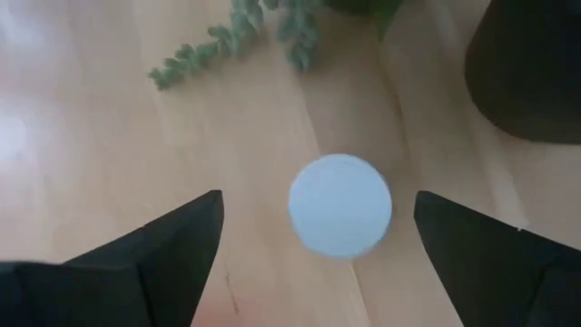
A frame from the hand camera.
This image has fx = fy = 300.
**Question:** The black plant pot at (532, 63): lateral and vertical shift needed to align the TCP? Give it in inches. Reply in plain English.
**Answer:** Needs 3.0in to the right and 2.1in up to point at the black plant pot.

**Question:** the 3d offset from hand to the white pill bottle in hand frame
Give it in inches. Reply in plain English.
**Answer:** It needs 0.2in to the right, 0.5in up and 0.7in back.

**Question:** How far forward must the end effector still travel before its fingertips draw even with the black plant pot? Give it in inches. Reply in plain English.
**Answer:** 0.6in along the approach axis.

